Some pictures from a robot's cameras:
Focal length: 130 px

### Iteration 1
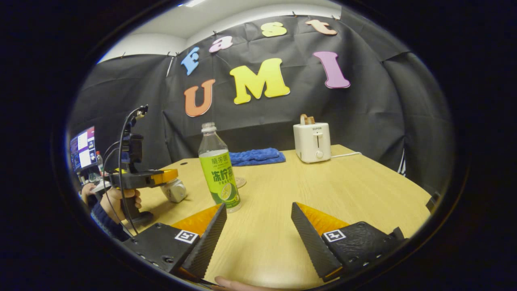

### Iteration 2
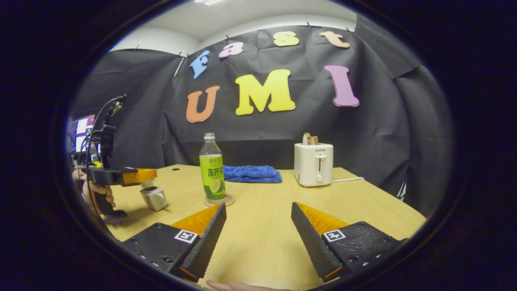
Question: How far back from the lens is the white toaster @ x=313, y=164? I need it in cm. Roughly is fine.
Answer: About 41 centimetres.

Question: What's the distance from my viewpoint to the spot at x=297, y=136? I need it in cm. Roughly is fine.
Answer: Depth: 65 centimetres.

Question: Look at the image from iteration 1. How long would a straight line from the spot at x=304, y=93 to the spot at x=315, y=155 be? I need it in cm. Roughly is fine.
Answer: Around 42 centimetres, point to point.

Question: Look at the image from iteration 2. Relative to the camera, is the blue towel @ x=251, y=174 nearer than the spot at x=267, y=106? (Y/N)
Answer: Y.

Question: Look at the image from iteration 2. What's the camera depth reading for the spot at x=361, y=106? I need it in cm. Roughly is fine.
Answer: Close to 51 centimetres.

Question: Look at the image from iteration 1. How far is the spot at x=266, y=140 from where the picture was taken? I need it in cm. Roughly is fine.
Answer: It's roughly 77 centimetres from the lens.

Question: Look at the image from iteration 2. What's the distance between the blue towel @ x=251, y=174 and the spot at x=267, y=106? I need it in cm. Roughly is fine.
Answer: roughly 44 centimetres

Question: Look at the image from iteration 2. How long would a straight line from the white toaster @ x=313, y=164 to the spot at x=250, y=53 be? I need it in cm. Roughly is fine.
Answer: About 102 centimetres, straight-line.

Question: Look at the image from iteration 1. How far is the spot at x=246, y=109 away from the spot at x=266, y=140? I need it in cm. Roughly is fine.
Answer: They're about 25 centimetres apart.

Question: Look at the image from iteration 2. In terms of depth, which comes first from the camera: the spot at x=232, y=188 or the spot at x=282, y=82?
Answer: That would be the spot at x=232, y=188.

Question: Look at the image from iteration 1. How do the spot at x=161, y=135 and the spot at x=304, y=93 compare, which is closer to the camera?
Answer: Pretty sure it's the spot at x=304, y=93.

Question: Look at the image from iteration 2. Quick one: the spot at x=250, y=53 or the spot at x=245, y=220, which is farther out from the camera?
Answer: I think the spot at x=250, y=53.

